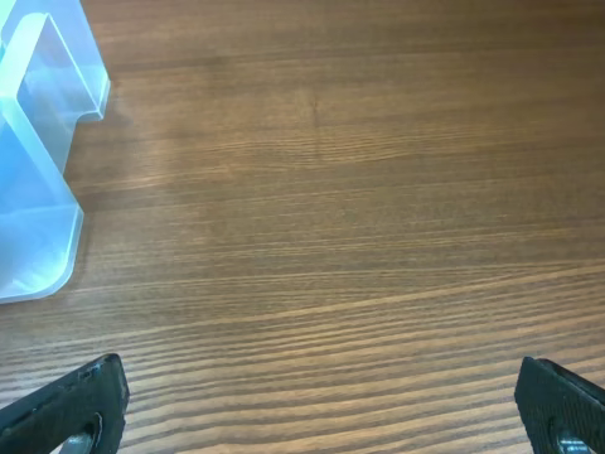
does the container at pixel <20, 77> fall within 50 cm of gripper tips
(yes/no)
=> yes
